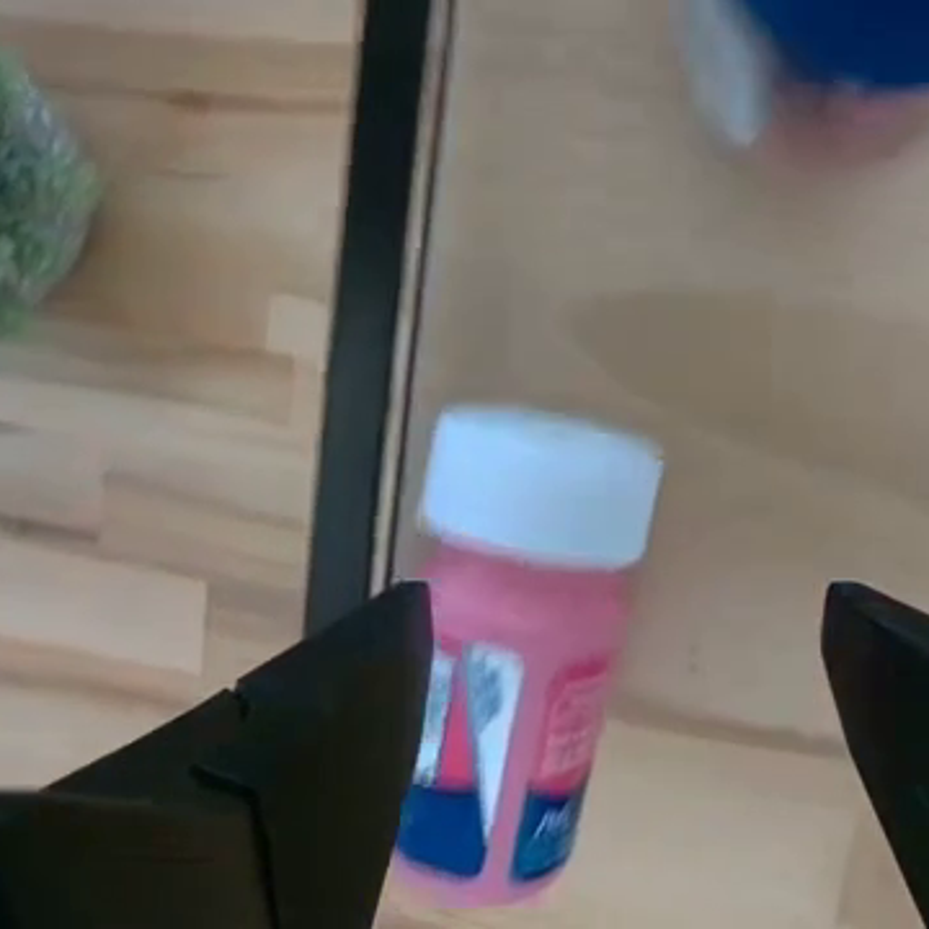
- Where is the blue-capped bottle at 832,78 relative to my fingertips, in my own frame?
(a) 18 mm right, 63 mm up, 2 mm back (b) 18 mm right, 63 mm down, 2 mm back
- (a) 18 mm right, 63 mm up, 2 mm back
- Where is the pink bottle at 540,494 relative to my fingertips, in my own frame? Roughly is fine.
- 13 mm left, 8 mm up, 22 mm forward.
